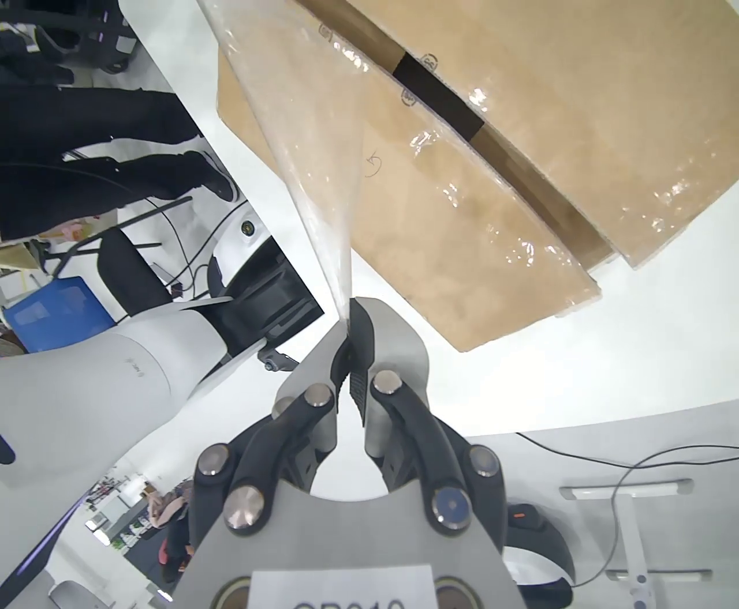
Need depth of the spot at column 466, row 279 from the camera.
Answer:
Roughly 20.0 cm from the viewpoint.
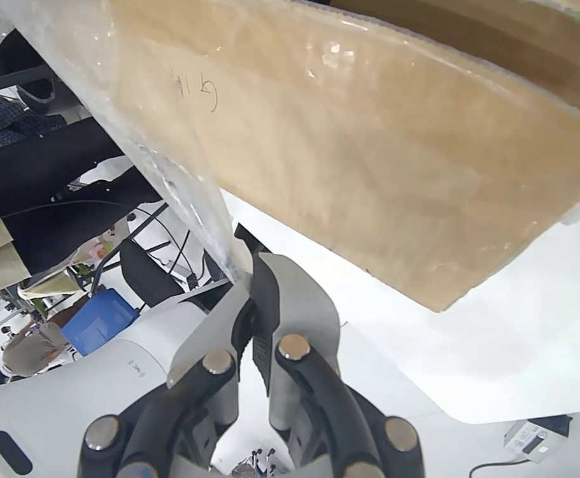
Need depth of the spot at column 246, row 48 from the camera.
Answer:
Roughly 12.5 cm from the viewpoint.
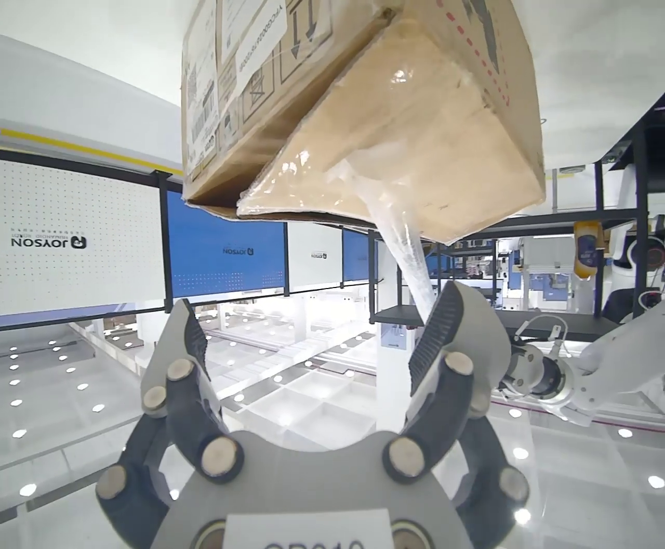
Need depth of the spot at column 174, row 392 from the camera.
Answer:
Roughly 7.3 cm from the viewpoint.
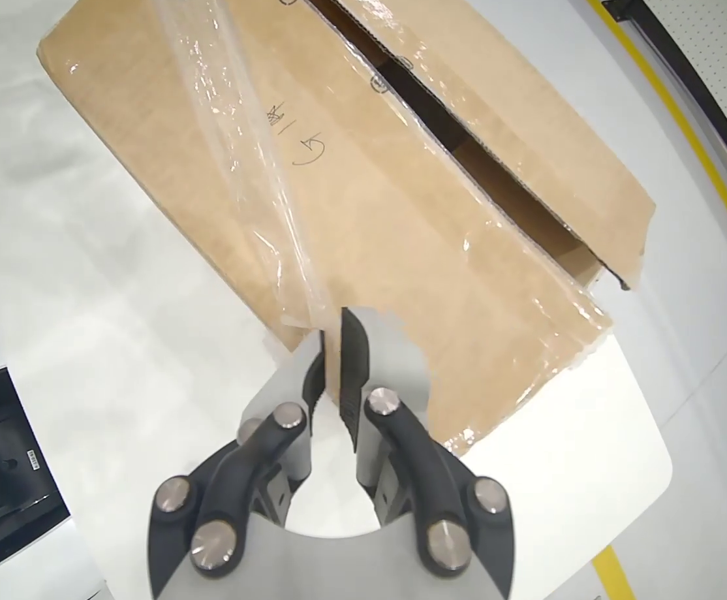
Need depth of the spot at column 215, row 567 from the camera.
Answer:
Roughly 4.8 cm from the viewpoint.
